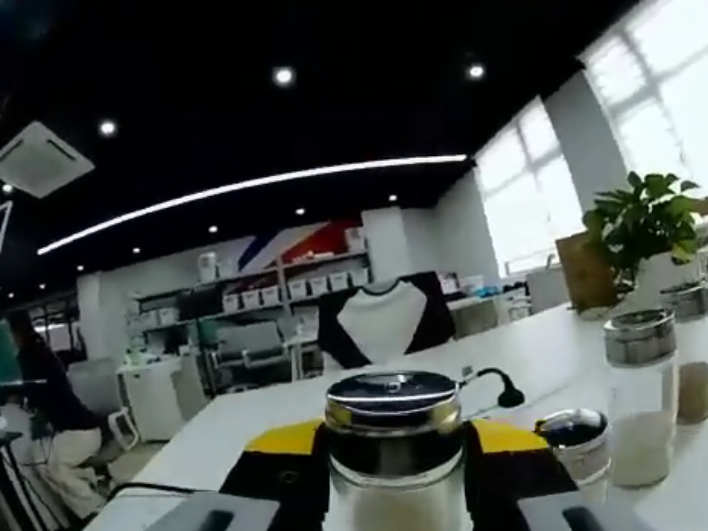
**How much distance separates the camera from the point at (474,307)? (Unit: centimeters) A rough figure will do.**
~307 cm

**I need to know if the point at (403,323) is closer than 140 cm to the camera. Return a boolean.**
True

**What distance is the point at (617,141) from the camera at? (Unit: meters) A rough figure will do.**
~1.77 m

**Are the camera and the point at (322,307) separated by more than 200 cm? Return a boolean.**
False

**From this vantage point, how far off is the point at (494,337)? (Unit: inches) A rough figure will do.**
~34 in

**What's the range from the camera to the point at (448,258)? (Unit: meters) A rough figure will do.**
~5.36 m

